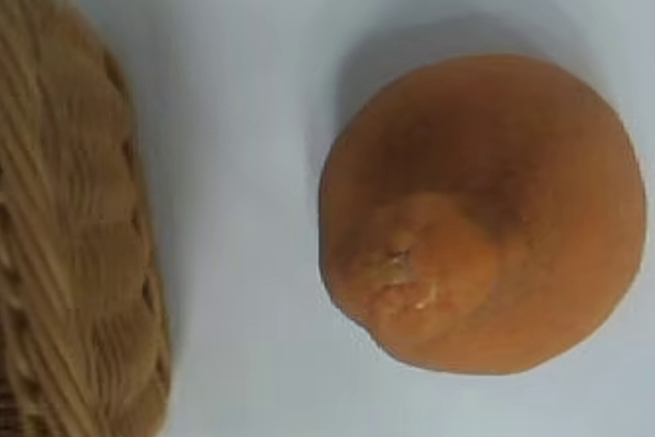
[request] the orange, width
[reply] 84 millimeters.
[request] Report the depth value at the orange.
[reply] 222 millimeters.
